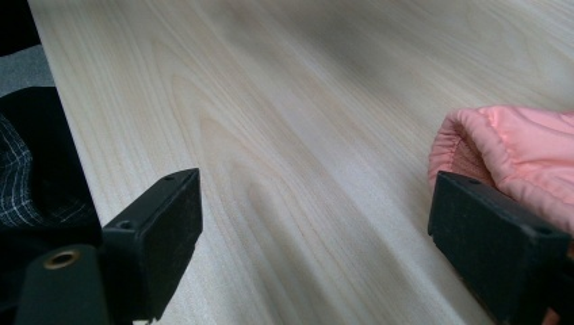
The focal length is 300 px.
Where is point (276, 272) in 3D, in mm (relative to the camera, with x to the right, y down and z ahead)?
(-4, 47, 125)

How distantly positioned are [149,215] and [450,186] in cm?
7.7

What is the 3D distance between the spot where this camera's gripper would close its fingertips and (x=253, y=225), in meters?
0.040

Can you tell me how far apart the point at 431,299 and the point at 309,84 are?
12.2 centimetres

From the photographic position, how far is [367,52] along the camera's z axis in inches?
7.07

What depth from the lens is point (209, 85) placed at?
7.03 inches

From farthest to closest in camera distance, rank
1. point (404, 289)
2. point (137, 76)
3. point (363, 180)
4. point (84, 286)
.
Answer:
point (137, 76) → point (363, 180) → point (404, 289) → point (84, 286)

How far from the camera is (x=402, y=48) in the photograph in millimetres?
178

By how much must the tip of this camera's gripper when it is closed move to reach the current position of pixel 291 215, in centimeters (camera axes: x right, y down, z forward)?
(-0.6, 1.8, 2.3)

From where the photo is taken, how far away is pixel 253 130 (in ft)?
0.524

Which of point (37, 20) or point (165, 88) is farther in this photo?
point (37, 20)

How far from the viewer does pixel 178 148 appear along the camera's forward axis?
6.28 inches

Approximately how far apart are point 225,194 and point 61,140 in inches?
8.51

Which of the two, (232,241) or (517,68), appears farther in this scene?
(517,68)

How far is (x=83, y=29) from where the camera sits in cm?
21.7

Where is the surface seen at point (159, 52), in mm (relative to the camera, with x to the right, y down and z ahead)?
(-86, -74, 197)

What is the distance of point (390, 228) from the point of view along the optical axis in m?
0.129

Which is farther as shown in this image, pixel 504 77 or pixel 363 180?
pixel 504 77

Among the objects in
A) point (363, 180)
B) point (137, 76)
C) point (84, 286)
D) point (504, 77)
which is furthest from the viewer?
point (137, 76)

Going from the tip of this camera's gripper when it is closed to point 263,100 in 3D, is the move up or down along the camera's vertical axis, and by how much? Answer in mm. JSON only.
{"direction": "up", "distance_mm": 42}

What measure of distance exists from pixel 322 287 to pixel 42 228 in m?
0.228

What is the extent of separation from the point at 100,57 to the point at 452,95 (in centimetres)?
22.4

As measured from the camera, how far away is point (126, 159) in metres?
0.160

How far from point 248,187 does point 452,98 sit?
11.9 cm

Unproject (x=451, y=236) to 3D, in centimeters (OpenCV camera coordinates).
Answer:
(4.4, 2.0, 7.9)

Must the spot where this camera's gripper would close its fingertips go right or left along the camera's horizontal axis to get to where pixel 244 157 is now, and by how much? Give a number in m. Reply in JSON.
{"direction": "left", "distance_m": 0.031}

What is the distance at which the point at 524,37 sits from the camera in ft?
0.569
